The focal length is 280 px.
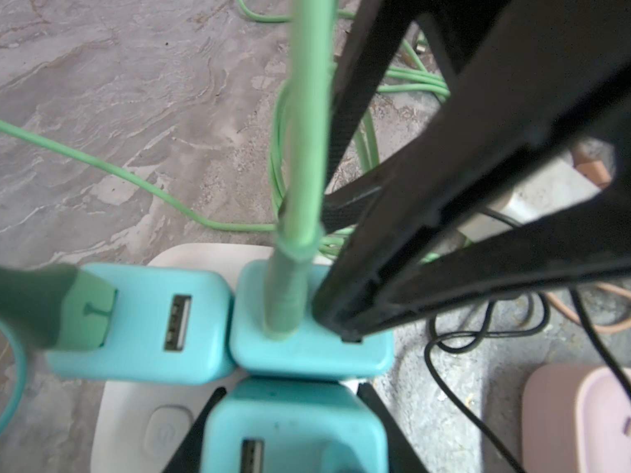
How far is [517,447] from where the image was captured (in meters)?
0.141

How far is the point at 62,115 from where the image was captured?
16.0 centimetres

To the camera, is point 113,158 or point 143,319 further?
point 113,158

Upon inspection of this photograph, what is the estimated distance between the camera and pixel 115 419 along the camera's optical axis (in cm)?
9.4

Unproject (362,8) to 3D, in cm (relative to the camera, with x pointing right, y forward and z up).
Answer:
(1.1, 6.9, 5.1)

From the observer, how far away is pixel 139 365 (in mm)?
60

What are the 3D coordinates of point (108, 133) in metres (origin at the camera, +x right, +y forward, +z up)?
(-0.127, 0.161, 0.059)

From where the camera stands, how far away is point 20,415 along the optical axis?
0.361 feet

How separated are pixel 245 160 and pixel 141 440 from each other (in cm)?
13.7

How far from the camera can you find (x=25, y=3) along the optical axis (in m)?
0.183

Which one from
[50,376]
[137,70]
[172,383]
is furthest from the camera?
[137,70]

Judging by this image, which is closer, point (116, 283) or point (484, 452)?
point (116, 283)

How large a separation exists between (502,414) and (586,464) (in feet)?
0.105

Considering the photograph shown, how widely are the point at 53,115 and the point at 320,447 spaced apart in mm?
222

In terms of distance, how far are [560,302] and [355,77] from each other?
17.3 centimetres

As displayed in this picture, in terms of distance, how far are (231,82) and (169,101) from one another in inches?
1.68

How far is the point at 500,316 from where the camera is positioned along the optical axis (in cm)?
16.3

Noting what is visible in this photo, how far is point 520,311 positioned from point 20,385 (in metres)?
0.253

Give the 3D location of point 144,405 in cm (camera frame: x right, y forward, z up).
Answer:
(-6.3, 9.6, -5.8)

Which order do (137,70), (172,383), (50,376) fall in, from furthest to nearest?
(137,70) > (50,376) > (172,383)

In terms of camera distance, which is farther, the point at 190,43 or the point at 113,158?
the point at 190,43

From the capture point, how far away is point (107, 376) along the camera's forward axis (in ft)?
0.194

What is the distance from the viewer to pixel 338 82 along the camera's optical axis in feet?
0.235
